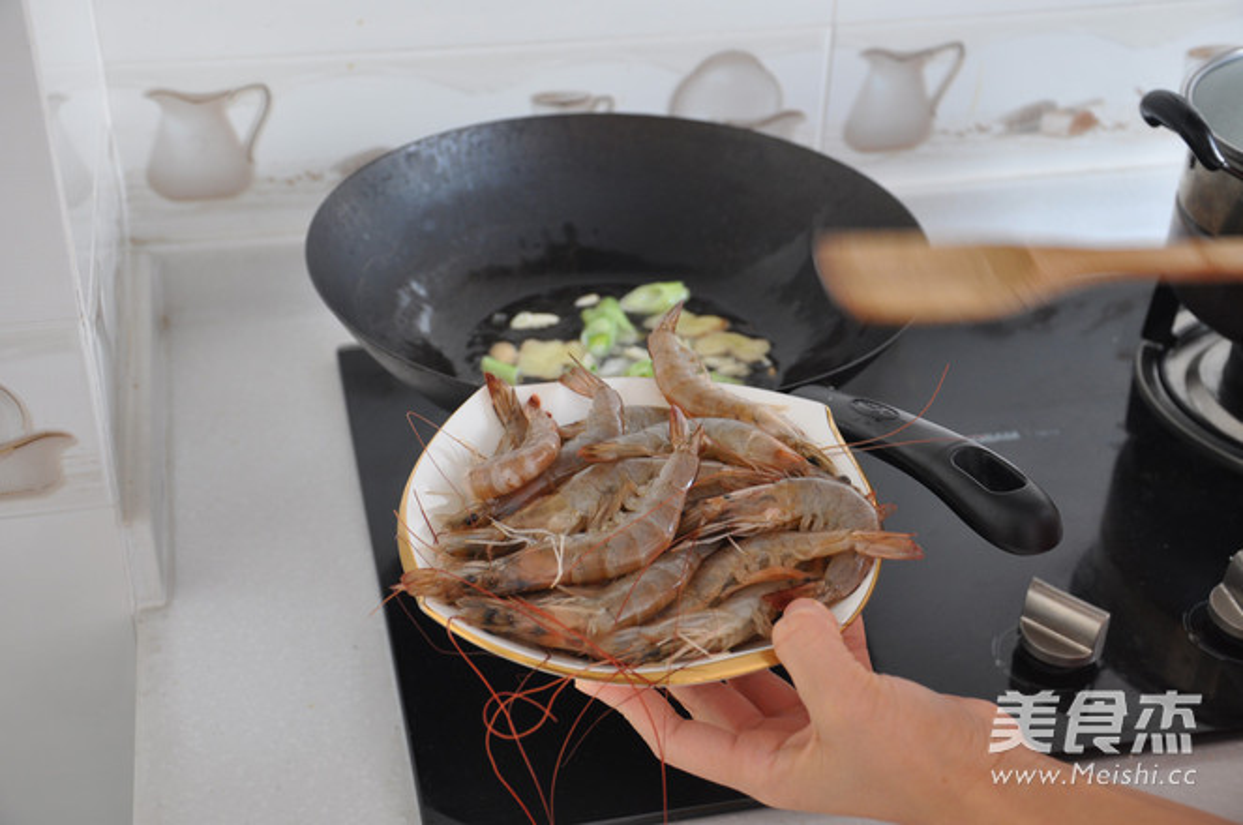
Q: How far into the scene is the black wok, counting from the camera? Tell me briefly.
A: The camera is 1.076 m from the black wok.
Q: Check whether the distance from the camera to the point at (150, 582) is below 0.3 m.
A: No.
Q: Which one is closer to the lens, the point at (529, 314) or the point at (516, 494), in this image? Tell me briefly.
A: The point at (516, 494).
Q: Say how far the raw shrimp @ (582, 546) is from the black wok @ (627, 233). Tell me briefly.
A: Best guess: 0.354 m.
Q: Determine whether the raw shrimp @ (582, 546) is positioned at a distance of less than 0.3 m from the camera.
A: No.
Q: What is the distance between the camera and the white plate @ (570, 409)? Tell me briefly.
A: It's about 0.847 m away.
